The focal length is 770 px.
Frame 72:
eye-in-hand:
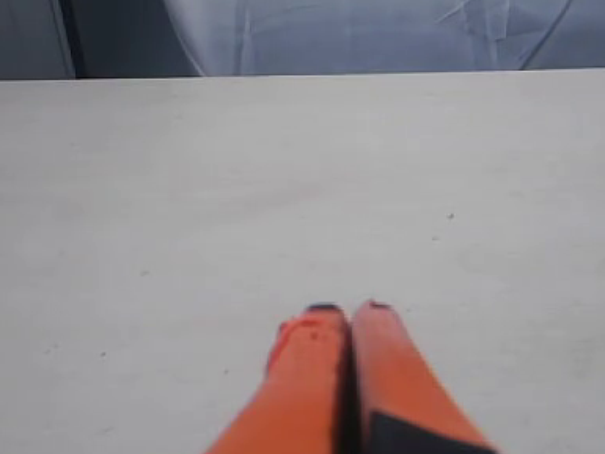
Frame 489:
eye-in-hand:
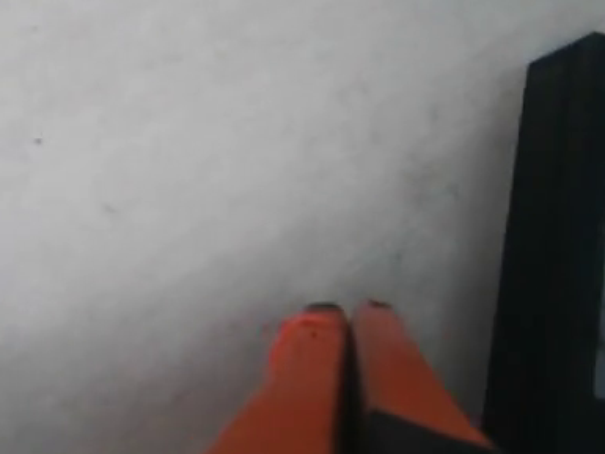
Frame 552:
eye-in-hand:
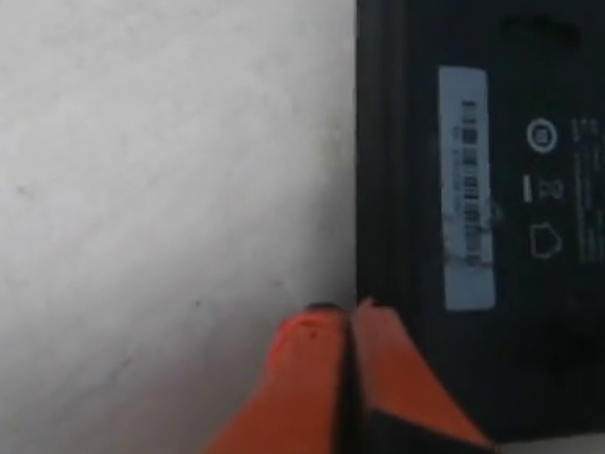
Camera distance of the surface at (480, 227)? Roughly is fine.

12 cm

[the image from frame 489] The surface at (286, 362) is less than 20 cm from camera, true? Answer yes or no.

Yes

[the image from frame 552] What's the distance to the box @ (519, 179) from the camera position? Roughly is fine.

13 cm

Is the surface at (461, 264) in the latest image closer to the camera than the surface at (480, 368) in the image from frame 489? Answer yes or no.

Yes

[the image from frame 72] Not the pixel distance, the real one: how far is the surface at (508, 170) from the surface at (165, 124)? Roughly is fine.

27 cm

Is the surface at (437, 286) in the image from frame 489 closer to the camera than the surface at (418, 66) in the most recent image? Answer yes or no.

No

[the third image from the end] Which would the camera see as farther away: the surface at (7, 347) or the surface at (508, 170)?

The surface at (508, 170)

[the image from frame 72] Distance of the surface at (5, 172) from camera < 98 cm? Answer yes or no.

Yes

